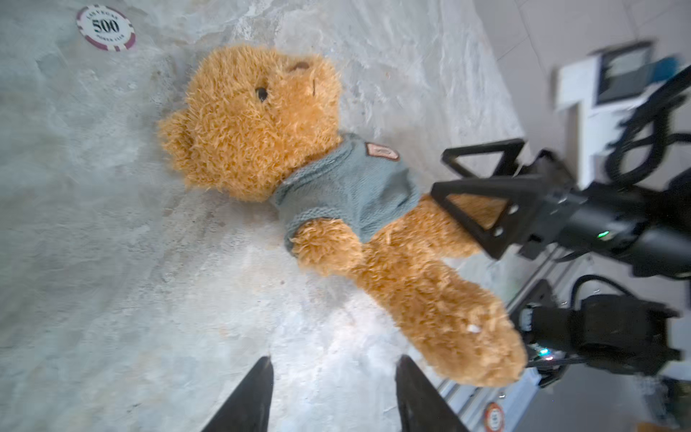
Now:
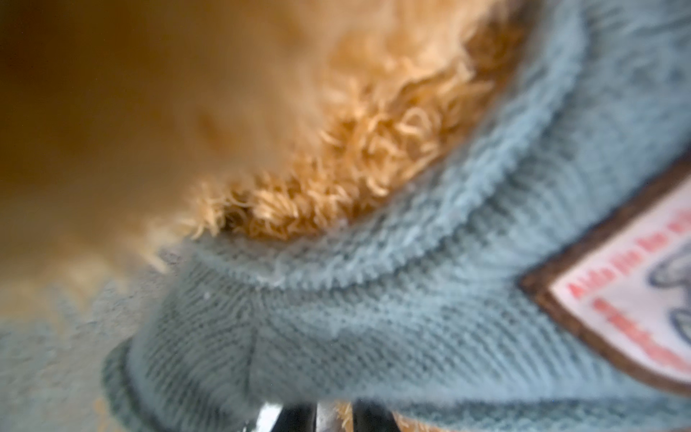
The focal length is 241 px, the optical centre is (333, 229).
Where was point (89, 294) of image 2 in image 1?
[202, 257]
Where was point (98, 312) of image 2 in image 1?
[206, 265]
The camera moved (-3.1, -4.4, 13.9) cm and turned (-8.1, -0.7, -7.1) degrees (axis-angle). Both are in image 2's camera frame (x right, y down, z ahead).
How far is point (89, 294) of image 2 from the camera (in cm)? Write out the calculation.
Same point in image 1: (202, 257)
Lens distortion: small
Without the rotation = (202, 257) rotated by (8.1, 0.7, 7.1) degrees = (206, 207)
Shift in x = 206 - 89 = 117 px
Pixels from centre = 206 - 333 = -127 px
Depth = (focal length × move right - pixels from centre × move ahead) / shift = (241 × (-3.1) - (-127) × 13.9) / 117 = (-747.1 - (-1765.3)) / 117 = 1018.2 / 117 = 8.7 cm
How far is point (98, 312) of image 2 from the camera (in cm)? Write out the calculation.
Same point in image 1: (206, 265)
Lens distortion: small
Without the rotation = (206, 265) rotated by (8.1, 0.7, 7.1) degrees = (209, 215)
Shift in x = 209 - 98 = 111 px
Pixels from centre = 209 - 333 = -124 px
Depth = (focal length × move right - pixels from centre × move ahead) / shift = (241 × (-3.1) - (-124) × 13.9) / 111 = (-747.1 - (-1723.6)) / 111 = 976.5 / 111 = 8.8 cm
